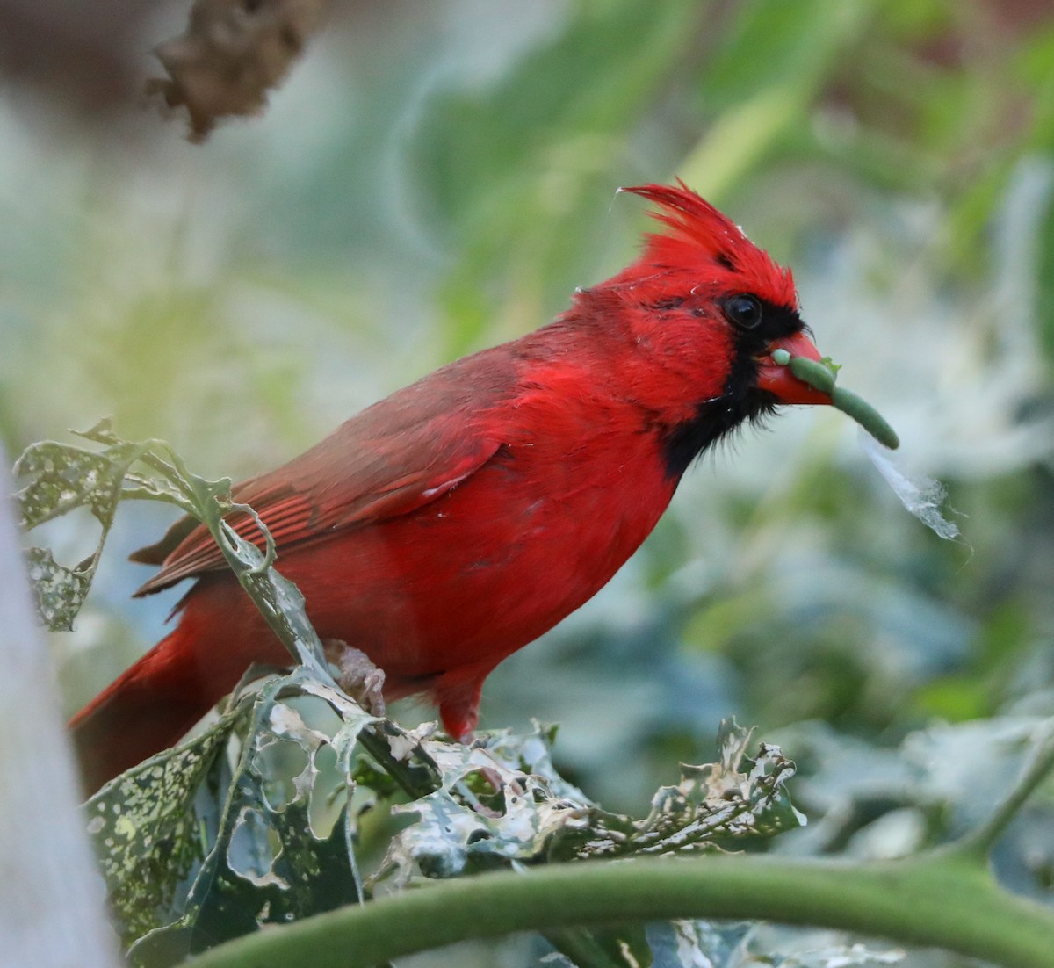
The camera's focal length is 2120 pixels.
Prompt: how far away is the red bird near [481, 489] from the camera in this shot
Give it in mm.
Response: 481 mm

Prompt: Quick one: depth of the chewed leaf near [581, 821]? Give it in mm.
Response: 402 mm

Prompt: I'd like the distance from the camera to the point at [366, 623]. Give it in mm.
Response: 472 mm

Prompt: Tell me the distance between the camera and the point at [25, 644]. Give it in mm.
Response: 317 mm

